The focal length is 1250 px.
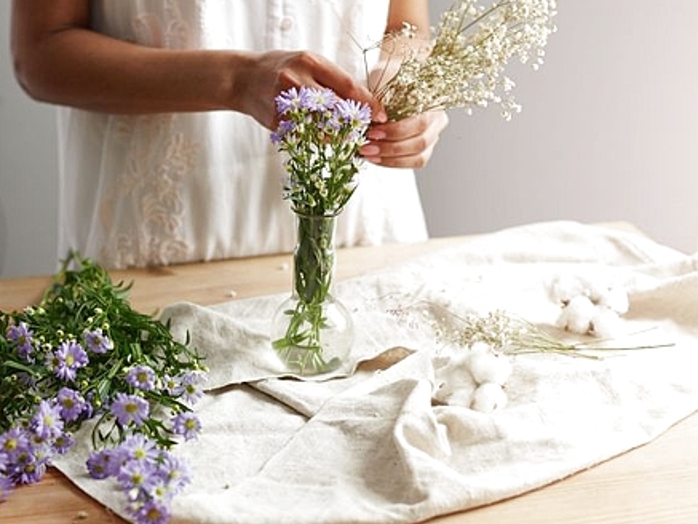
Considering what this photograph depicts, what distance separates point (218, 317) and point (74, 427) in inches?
9.0

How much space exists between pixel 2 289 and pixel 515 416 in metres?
0.66

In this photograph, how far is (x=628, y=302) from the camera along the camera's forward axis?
54.3 inches

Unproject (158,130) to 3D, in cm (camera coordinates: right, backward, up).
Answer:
(-24, -155, 16)

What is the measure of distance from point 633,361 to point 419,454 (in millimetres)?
323

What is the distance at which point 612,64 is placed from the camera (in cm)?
201

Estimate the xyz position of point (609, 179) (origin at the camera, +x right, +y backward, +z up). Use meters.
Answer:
(0.43, -2.09, 0.14)

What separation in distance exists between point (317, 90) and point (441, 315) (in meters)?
0.29

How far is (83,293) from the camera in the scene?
1.23 m

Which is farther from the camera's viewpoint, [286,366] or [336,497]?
[286,366]

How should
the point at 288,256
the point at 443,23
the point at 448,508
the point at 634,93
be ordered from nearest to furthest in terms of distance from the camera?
the point at 448,508
the point at 443,23
the point at 288,256
the point at 634,93

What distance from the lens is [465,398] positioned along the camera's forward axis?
3.80 ft

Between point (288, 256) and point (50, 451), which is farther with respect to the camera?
point (288, 256)

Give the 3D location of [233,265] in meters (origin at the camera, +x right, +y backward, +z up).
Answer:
(-0.14, -1.56, -0.01)

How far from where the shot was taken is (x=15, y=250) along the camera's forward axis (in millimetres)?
2788

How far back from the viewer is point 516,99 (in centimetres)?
211

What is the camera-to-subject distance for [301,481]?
1.03m

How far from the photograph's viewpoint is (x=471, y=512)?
1.01 meters

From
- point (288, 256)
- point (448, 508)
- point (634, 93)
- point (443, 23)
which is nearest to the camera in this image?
point (448, 508)

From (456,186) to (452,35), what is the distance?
115 centimetres

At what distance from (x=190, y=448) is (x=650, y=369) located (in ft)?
1.52

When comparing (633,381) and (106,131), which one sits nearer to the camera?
(633,381)

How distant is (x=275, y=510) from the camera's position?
3.22 ft
